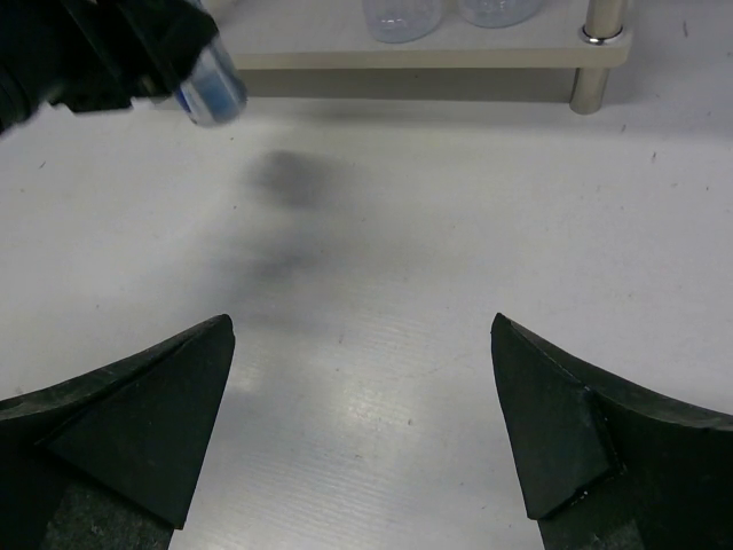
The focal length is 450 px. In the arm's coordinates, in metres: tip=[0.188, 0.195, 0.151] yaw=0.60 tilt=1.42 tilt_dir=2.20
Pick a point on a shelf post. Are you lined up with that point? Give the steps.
Shelf post: pixel (604, 22)
Where the gripper would land if it went straight down: (427, 428)
Offset right in the picture ≈ 0.149 m
Offset up in the picture ≈ 0.250 m
Picture right, in the arm's axes = (cos(yaw), sin(yaw)) = (cos(0.60), sin(0.60)) = (0.825, 0.565)
Picture up, in the arm's axes = (-sin(yaw), cos(yaw)) = (-0.565, 0.825)
Move = offset right · picture right + offset up · picture up = 0.149 · (0.825, 0.565) + 0.250 · (-0.565, 0.825) = (-0.018, 0.290) m
New position = tip + move = (0.188, 0.195) + (-0.018, 0.290) = (0.170, 0.485) m
Length of the move = √((-0.018)² + 0.290²) = 0.291 m
Lined up (within 0.02 m)? 0.291 ≥ 0.02, so no
